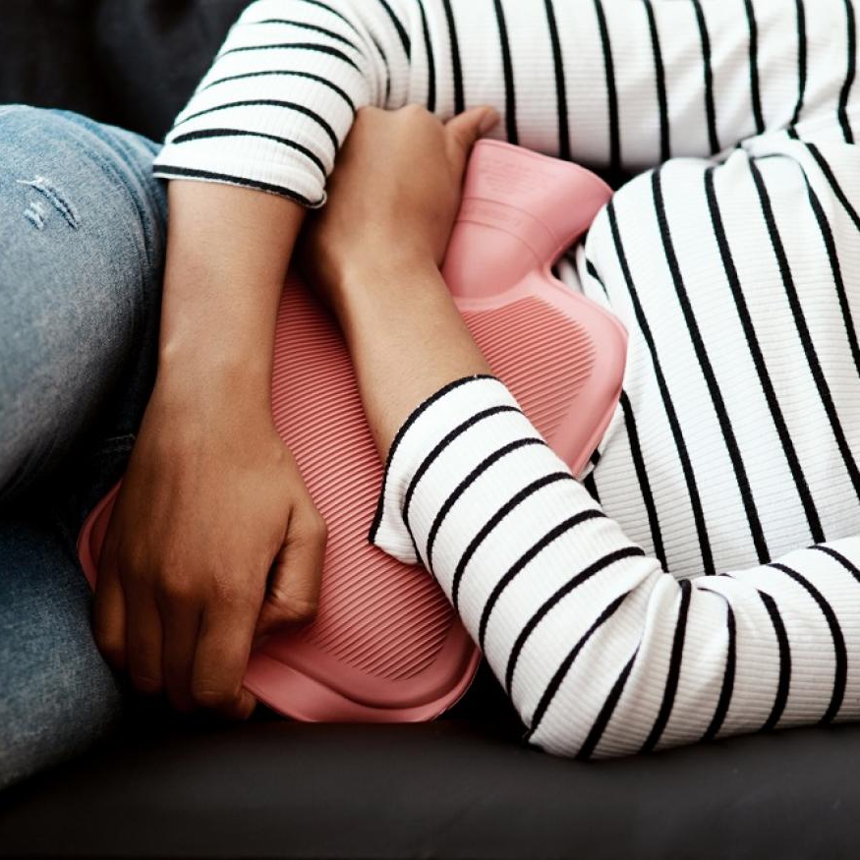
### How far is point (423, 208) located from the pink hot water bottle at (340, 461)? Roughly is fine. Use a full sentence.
The 3D distance between point (423, 208) and the pink hot water bottle at (340, 461) comes to 0.15 m.

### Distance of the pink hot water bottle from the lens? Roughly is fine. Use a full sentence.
The image puts the pink hot water bottle at a depth of 0.73 m.

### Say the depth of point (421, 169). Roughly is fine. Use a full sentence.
Along the camera's viewing axis, point (421, 169) is 0.80 m out.

